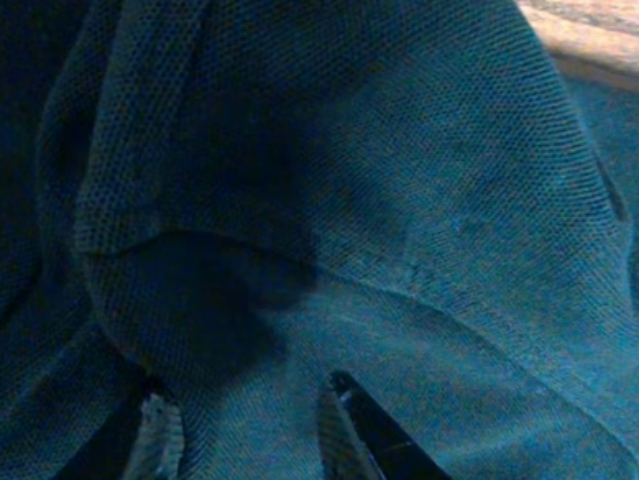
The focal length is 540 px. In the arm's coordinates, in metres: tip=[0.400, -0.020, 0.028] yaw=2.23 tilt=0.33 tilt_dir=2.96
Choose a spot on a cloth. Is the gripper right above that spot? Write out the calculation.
Cloth: pixel (219, 161)
Going straight down, the gripper lands at: (234, 375)
Offset right in the image ≈ -0.002 m
Offset up in the image ≈ 0.040 m
Image right, in the arm's axes = (cos(yaw), sin(yaw)) = (cos(2.23), sin(2.23)) = (-0.612, 0.790)
Image up, in the arm's axes = (-sin(yaw), cos(yaw)) = (-0.790, -0.612)
Move = offset right * image right + offset up * image up = -0.002 * (-0.612, 0.790) + 0.040 * (-0.790, -0.612) = (-0.030, -0.026) m
New position = tip + move = (0.400, -0.020) + (-0.030, -0.026) = (0.370, -0.046) m
Length of the move = sqrt((-0.030)^2 + (-0.026)^2) = 0.040 m
Lined up (within 0.02 m)? 0.040 >= 0.02, so no
